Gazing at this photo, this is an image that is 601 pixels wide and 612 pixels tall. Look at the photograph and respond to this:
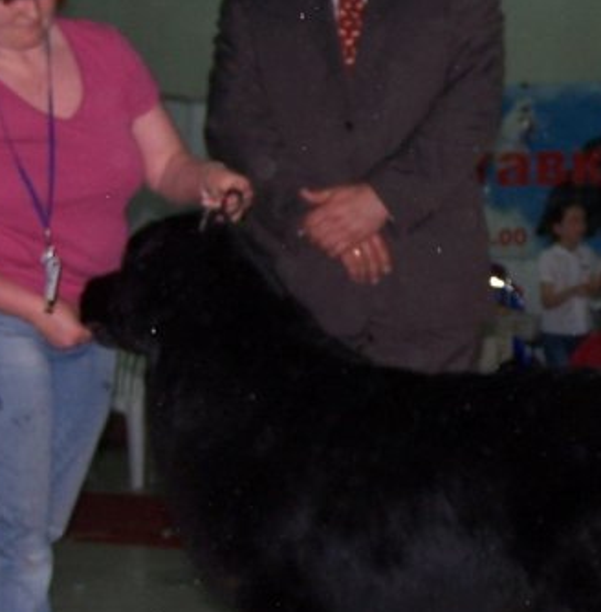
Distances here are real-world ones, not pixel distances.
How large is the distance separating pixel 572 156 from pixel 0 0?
365 inches

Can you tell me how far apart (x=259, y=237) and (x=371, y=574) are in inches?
32.8

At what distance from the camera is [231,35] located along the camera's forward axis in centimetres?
372

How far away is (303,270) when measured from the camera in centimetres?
363

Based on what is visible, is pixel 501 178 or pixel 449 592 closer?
pixel 449 592

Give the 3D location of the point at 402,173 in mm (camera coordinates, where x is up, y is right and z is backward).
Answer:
(256, 196, -3563)

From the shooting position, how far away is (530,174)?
40.6 feet

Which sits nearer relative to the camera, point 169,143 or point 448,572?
point 448,572

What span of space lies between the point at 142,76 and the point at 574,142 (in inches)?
352

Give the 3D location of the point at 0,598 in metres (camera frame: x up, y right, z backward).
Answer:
(-0.53, -0.55, -3.40)

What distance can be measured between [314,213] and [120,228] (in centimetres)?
37

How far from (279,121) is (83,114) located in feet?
1.38

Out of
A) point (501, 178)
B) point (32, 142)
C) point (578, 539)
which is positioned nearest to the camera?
point (578, 539)

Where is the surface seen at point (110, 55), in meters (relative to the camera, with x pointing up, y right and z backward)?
(0.48, -0.36, -3.56)

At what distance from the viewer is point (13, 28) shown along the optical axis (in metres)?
3.35

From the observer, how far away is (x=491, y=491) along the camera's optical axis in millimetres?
2903

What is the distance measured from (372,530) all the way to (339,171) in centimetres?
91

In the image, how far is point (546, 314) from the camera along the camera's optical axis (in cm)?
1127

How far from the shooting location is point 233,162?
12.1ft

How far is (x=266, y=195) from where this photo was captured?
364 cm

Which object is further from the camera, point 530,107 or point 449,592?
point 530,107

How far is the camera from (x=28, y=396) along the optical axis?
336 cm

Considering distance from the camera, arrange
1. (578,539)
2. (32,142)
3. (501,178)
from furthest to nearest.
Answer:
(501,178) → (32,142) → (578,539)
